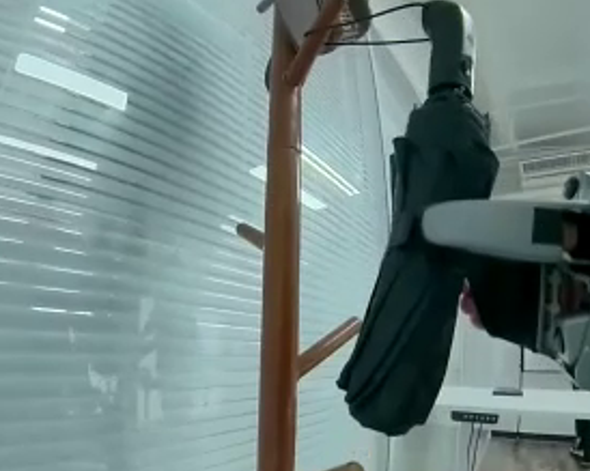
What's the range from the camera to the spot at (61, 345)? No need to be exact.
253 mm
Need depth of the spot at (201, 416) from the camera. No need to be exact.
353 mm
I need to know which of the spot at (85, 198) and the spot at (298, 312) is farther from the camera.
The spot at (85, 198)
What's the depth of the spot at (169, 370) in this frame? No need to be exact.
338 mm
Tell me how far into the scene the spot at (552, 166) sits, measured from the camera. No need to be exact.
2995 mm
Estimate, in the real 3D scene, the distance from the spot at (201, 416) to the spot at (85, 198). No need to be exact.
294 mm
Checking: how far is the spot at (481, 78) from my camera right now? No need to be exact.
2676 mm
